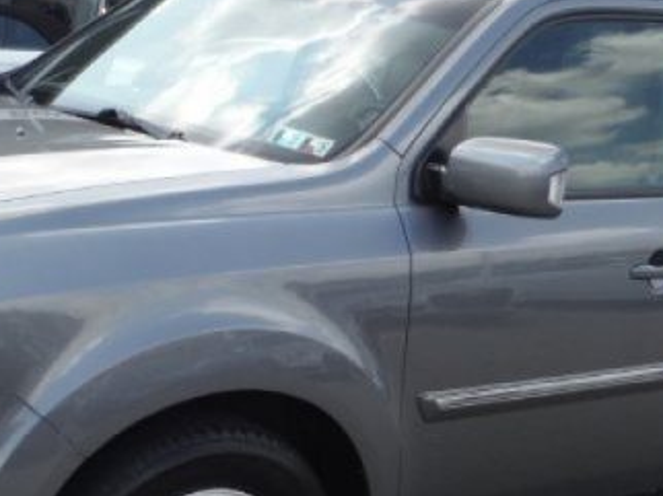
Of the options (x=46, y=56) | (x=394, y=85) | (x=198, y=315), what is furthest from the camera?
(x=46, y=56)

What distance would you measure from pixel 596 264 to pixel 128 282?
136 centimetres

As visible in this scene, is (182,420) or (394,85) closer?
(182,420)

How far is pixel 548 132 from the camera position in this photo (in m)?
3.63

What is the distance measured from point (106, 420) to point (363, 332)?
0.68 m

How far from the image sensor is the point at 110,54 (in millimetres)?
4125

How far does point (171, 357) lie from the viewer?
2785mm

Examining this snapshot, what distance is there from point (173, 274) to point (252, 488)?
509mm

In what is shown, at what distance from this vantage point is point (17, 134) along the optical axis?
3.42 meters

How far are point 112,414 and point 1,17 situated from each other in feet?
33.0

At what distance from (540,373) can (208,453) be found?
3.29ft

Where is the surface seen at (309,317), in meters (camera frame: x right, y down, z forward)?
(-0.05, 0.15, 3.03)

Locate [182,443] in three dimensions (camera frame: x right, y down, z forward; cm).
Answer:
(-31, 40, 286)

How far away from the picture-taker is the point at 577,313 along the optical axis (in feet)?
11.7

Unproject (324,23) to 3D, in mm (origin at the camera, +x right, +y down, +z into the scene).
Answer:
(-20, -605, 3746)

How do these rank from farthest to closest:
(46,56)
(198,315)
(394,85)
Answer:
(46,56) > (394,85) > (198,315)

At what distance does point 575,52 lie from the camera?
12.3 ft

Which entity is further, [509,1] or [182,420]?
[509,1]

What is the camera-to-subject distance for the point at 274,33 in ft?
12.5

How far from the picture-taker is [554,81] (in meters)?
3.68

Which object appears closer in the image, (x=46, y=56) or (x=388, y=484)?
(x=388, y=484)

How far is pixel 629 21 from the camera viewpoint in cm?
389

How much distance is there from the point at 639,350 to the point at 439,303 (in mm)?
746
